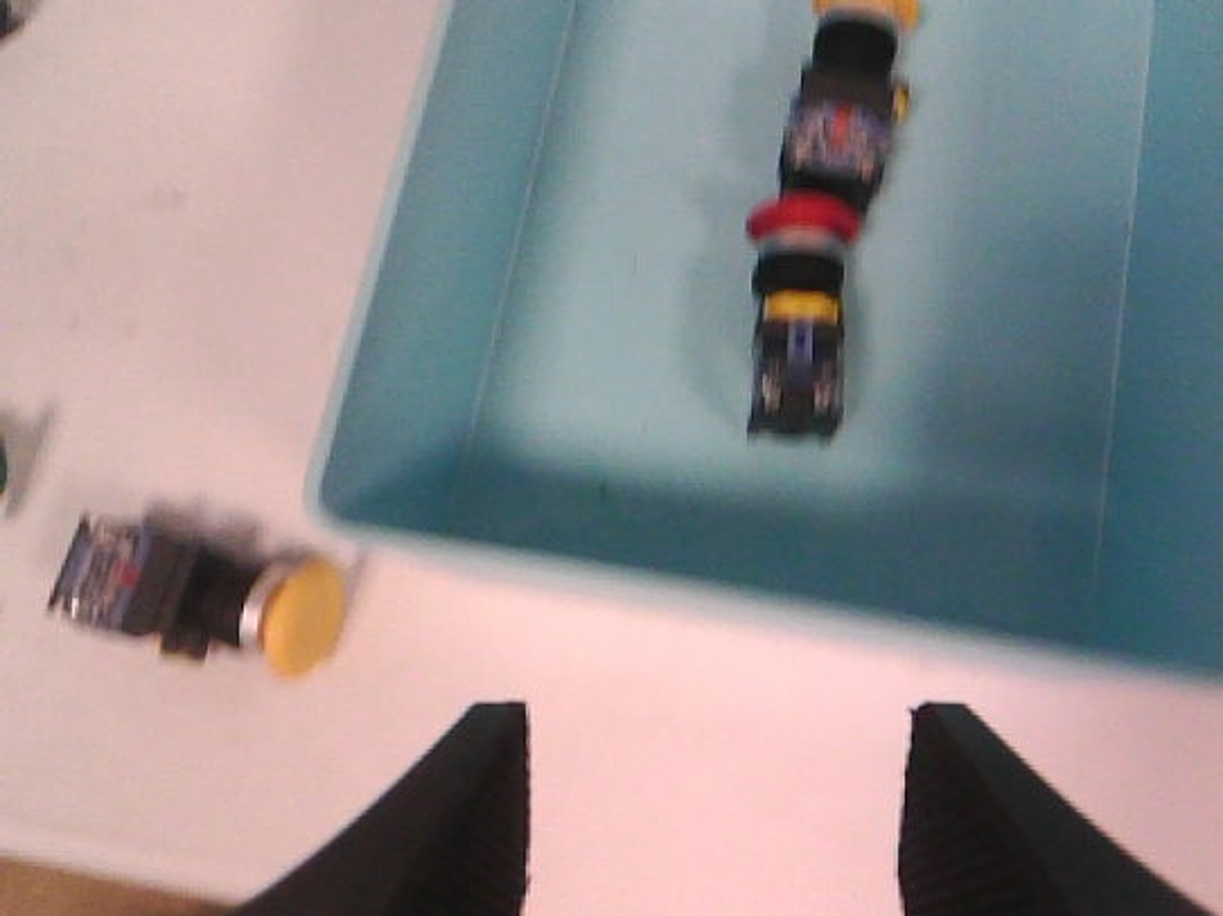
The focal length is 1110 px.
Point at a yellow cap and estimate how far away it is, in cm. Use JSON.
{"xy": [303, 614], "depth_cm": 34.1}
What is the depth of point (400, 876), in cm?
7.8
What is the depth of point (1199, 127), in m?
0.355
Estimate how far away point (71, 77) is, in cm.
40.8
